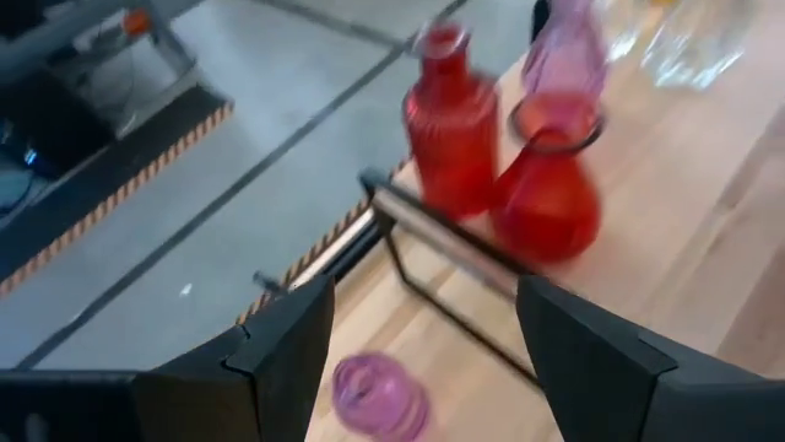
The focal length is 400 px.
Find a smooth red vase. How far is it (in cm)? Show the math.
Location: (450, 102)
Endpoints: (405, 120), (497, 120)
Span in the image = 497 − 405 = 92 px
Physical span ≈ 5.3 cm
Depth = focal length × physical span / span in the image = 400 × 5.3 / 92 = 23.0 cm
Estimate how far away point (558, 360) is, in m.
0.09
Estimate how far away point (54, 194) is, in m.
2.11
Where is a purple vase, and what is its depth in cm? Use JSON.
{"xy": [380, 398], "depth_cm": 27.3}
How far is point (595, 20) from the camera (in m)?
0.26
